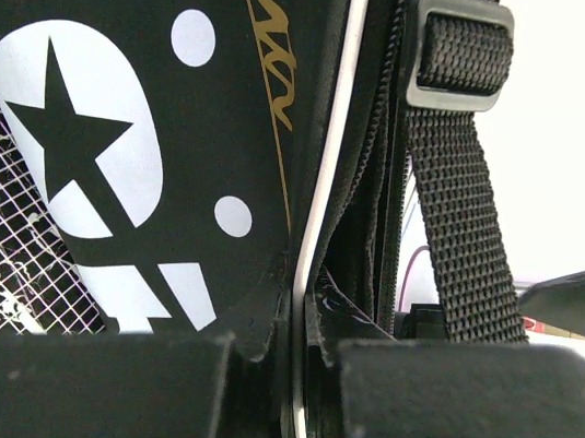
What is the depth value of the spot at pixel (108, 281)?
22.9 cm
Of the spot at pixel (426, 409) and the spot at pixel (348, 7), which is a longer way from the camera?
The spot at pixel (348, 7)
please estimate depth for the spot at pixel (470, 20)
8.6 cm
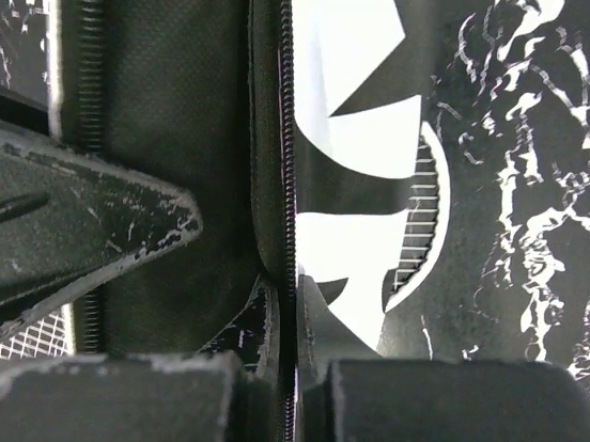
What is the depth value of the spot at pixel (149, 432)?
3.0 cm
Of the spot at pixel (512, 203) and the spot at pixel (109, 196), which is a longer way from the camera?
The spot at pixel (512, 203)
please estimate depth for the spot at pixel (186, 98)
11.2 cm
